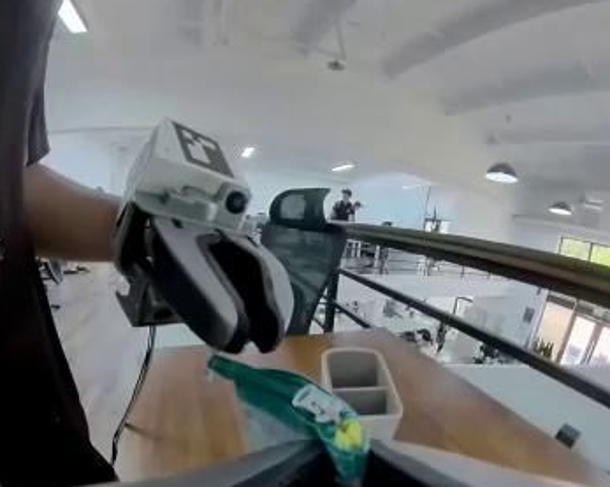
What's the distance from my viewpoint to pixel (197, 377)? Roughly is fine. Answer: about 42 cm
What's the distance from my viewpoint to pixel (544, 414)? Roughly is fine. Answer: about 121 cm
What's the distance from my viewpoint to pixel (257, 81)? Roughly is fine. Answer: about 400 cm
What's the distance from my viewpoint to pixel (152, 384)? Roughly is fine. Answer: about 39 cm
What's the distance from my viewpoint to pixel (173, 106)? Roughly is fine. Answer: about 383 cm
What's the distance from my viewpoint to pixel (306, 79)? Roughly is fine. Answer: about 413 cm
